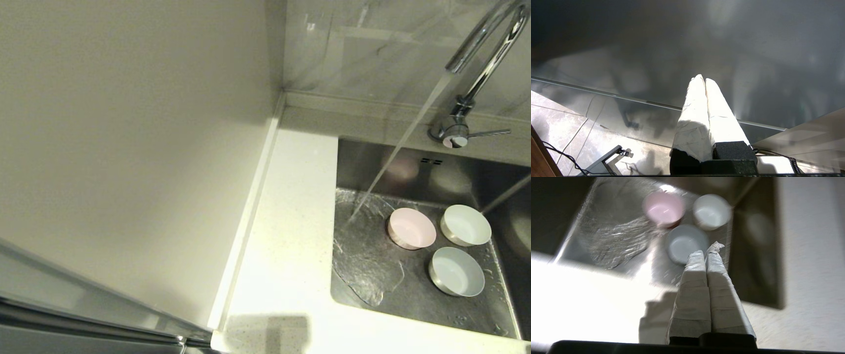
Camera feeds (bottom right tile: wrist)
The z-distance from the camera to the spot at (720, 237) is 545 mm.
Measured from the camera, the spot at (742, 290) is 408 mm away.
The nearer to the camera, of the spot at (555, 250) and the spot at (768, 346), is the spot at (768, 346).
